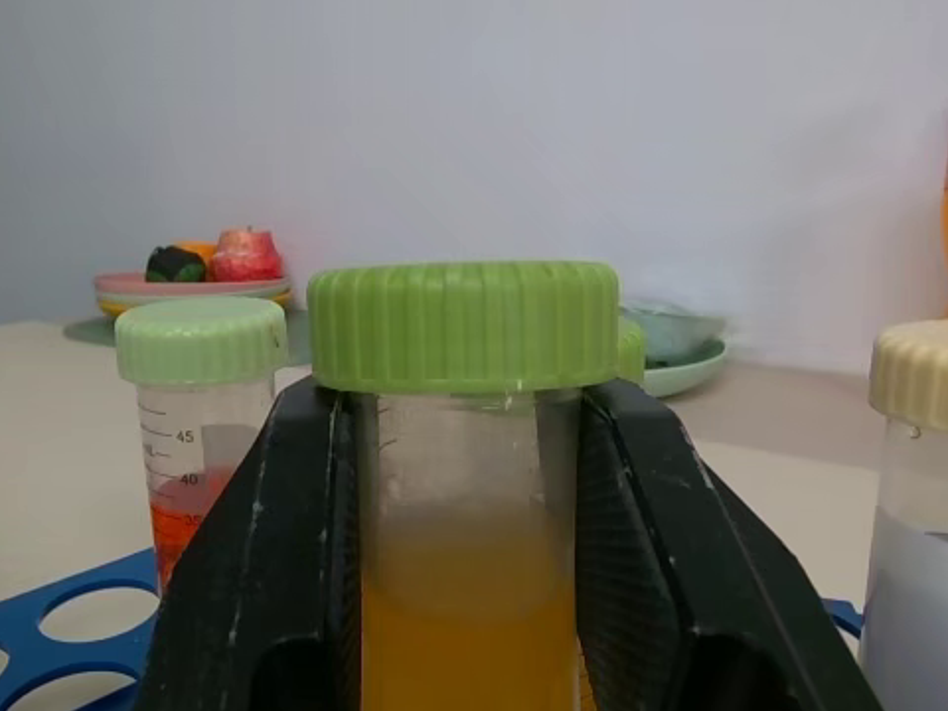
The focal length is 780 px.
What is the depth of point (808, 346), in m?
0.552
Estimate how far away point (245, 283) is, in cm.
76.4
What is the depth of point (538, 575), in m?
0.086
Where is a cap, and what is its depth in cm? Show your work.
Location: (433, 326)
Edges: (313, 331), (617, 325)
Size in the image = sqrt((617 - 313)^2 + (331 - 325)^2) = 304 px
Physical size ≈ 3.1 cm
Depth = focal length * physical size / size in the image = 780 * 3.1 / 304 = 8.0 cm
